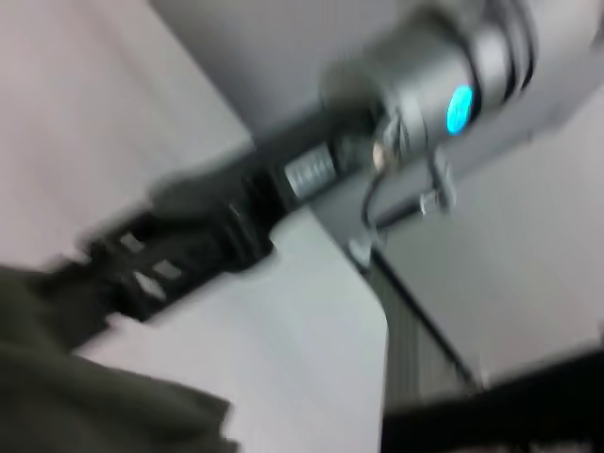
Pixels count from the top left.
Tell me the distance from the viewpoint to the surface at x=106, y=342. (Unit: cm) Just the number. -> 32
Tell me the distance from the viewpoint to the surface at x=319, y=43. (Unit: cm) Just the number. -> 59
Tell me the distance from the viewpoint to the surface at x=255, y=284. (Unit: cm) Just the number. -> 47
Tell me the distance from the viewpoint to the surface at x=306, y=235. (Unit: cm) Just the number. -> 60
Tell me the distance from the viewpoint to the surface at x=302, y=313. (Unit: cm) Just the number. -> 51
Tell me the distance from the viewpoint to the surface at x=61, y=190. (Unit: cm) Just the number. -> 35
